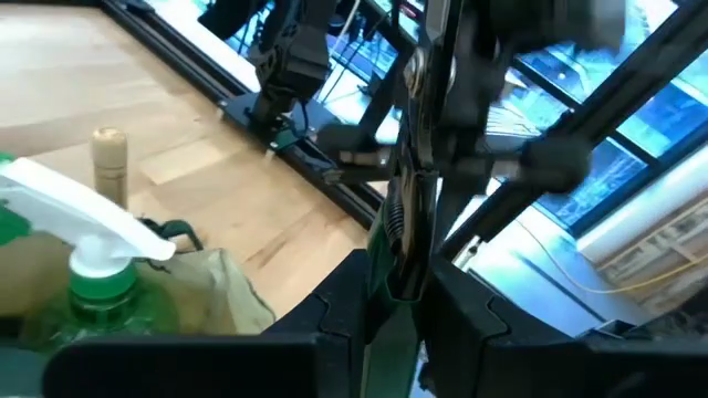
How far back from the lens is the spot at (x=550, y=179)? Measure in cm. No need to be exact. 23 cm.
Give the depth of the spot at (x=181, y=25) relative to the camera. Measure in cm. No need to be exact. 69 cm.
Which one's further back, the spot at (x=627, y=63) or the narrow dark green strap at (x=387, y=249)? The spot at (x=627, y=63).
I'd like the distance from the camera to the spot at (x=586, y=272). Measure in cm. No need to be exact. 290 cm.
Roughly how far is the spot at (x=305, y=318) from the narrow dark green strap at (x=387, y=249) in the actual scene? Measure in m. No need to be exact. 0.03 m.
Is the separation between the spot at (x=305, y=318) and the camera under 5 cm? No.
